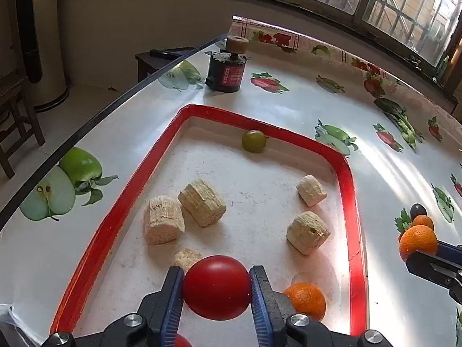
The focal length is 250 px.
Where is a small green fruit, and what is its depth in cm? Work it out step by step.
Location: (254, 140)
Edge pixels: (241, 141), (266, 141)
Size in pixels = 266 - 241 = 25 px
True size: about 2.9 cm
Depth = focal length * true size / size in pixels = 250 * 2.9 / 25 = 29.0 cm
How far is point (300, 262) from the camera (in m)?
0.208
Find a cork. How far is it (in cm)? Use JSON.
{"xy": [237, 45], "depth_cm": 31.4}
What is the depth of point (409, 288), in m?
0.211
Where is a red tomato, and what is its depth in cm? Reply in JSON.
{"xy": [216, 291], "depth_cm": 10.5}
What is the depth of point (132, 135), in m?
0.265
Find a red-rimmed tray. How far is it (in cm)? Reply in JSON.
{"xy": [355, 233], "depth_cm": 20.9}
